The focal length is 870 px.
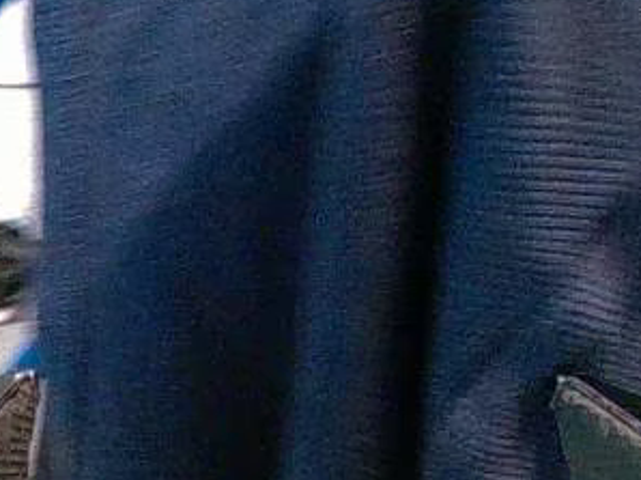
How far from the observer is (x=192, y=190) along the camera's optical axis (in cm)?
11.9

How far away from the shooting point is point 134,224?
123 mm

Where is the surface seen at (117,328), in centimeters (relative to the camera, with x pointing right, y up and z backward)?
(-3.1, -1.3, -12.8)

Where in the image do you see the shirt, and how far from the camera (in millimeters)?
(355, 255), 104 millimeters

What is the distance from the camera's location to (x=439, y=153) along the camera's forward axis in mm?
106

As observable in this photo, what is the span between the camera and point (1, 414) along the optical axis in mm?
91

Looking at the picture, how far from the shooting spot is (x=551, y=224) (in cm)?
10.2

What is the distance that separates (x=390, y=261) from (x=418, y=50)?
2.5 centimetres

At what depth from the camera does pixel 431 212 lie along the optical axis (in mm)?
105

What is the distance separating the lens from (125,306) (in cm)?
12.6

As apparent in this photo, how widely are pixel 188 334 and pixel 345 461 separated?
0.032 metres

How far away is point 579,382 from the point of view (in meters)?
0.102

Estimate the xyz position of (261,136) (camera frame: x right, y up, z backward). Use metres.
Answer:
(-0.008, 0.014, -0.115)

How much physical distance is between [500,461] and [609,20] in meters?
0.051
